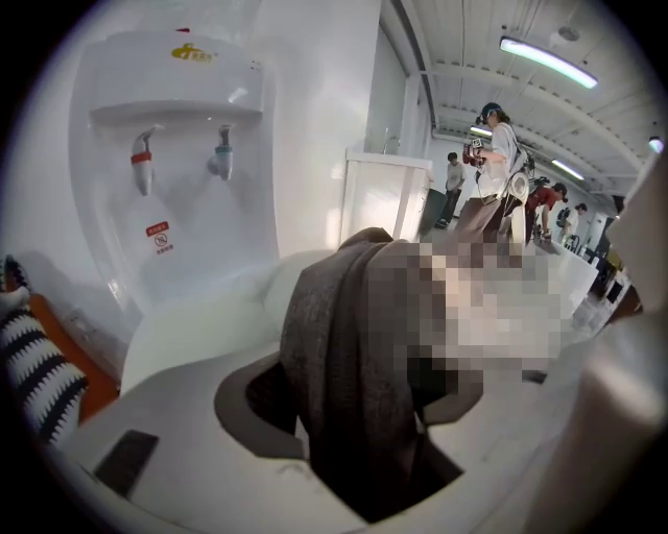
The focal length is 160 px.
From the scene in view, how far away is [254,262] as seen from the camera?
0.282 m

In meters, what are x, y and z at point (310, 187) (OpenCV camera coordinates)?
(-0.156, -0.362, 0.719)

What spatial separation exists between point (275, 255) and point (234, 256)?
8.5 cm

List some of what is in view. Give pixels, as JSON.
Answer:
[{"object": "water dispenser", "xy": [177, 156]}]

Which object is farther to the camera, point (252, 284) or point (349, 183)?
point (349, 183)

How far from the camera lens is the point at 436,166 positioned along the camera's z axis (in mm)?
3634

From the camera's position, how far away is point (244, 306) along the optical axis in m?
0.169

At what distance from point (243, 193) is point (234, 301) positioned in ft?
0.558

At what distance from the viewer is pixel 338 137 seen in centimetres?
73.5

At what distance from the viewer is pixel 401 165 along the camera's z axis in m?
0.754

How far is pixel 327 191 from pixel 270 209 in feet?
2.092

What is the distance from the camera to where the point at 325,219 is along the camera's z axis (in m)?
0.908

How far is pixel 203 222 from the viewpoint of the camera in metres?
0.181

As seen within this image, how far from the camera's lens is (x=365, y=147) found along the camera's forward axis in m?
1.012

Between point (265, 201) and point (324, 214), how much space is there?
646 millimetres

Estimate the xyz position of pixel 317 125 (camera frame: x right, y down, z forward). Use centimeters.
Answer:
(-11.4, -63.0, 59.3)

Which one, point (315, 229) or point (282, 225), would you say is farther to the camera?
point (315, 229)
